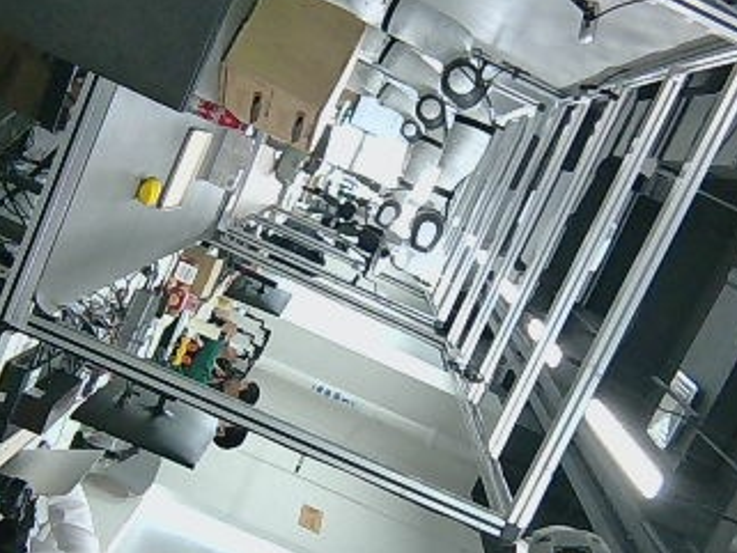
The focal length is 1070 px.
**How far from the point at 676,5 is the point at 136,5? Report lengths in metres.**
roughly 1.767 metres

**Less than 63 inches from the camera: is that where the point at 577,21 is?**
no

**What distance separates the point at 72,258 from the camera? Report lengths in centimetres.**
Estimated at 241.1 centimetres.

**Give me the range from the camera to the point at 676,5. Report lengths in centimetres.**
Its depth is about 225.0 centimetres.

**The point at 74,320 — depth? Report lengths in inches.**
104.8 inches from the camera.

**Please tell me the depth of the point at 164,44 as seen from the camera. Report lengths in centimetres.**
The depth is 71.2 centimetres.

